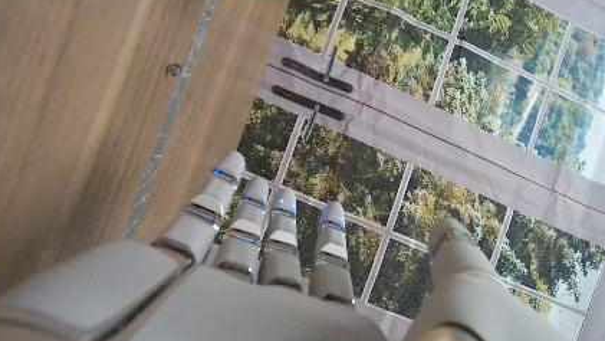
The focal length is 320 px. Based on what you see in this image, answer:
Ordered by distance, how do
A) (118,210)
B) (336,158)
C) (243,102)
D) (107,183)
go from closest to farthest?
(107,183) < (118,210) < (243,102) < (336,158)

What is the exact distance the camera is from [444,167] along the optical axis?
0.54m

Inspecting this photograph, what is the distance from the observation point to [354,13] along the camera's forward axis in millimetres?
570

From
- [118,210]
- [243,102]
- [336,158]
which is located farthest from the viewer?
[336,158]

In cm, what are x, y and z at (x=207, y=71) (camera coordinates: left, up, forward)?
(8.8, 8.5, 32.9)

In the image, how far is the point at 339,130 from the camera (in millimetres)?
543

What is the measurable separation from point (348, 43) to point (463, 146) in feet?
0.84

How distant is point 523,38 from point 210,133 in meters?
0.56

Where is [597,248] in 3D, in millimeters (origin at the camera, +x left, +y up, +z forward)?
(-537, -129, 519)

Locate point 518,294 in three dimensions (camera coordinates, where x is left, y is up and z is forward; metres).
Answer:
(-0.385, -0.203, 0.515)

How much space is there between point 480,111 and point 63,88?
573 millimetres

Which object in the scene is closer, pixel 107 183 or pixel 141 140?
pixel 107 183

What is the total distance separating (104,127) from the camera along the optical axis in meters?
0.21

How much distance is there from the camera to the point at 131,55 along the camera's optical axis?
0.21 metres

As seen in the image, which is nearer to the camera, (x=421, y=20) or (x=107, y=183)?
(x=107, y=183)

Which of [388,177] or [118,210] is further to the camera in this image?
[388,177]

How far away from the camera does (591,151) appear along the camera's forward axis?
538mm

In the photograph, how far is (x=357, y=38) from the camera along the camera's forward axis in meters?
0.56

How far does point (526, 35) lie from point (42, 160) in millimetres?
693

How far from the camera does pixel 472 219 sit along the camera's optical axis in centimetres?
52.6

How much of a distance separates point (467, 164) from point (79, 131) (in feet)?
1.76

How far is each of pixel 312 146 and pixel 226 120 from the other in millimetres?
156

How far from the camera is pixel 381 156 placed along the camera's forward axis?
537 millimetres
